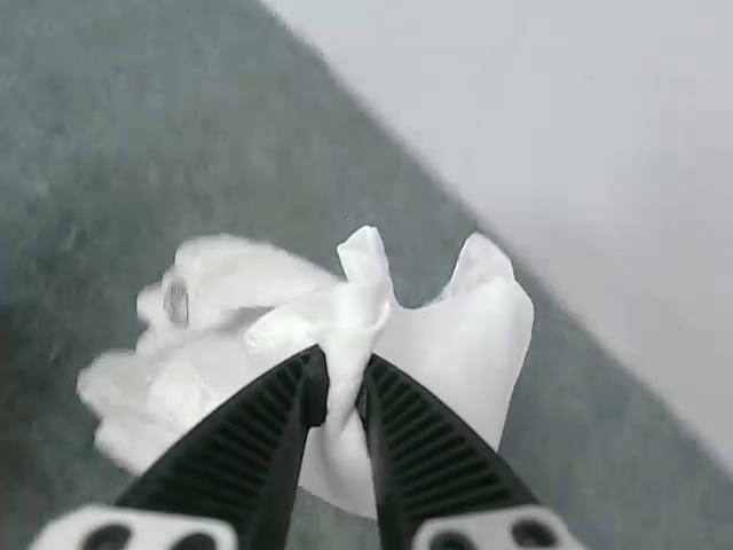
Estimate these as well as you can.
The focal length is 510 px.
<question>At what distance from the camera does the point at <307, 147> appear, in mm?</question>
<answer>407 mm</answer>
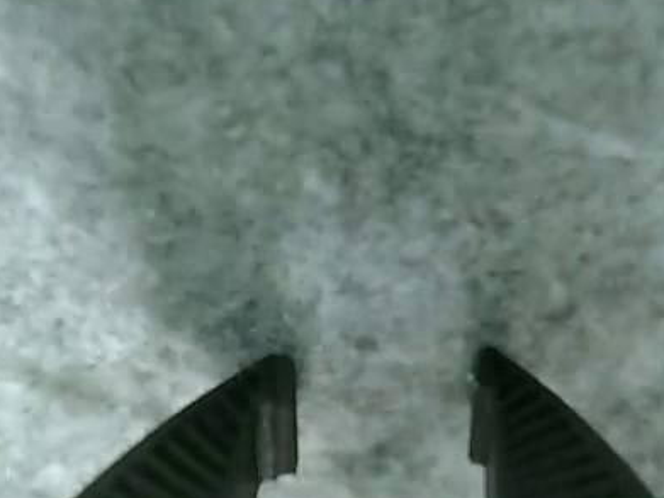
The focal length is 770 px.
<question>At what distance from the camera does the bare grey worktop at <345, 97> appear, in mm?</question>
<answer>90 mm</answer>
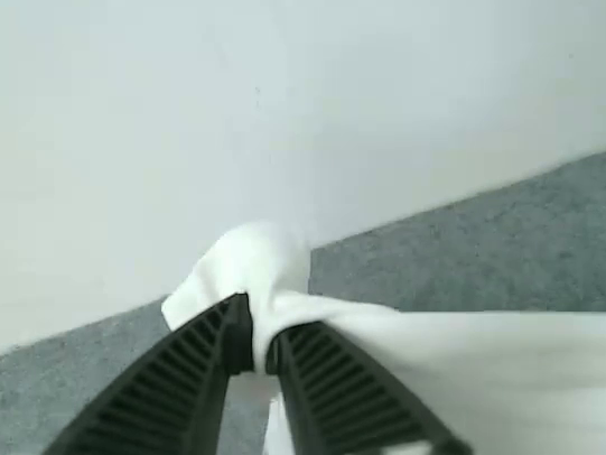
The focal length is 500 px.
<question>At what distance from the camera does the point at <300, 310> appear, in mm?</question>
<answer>126 mm</answer>
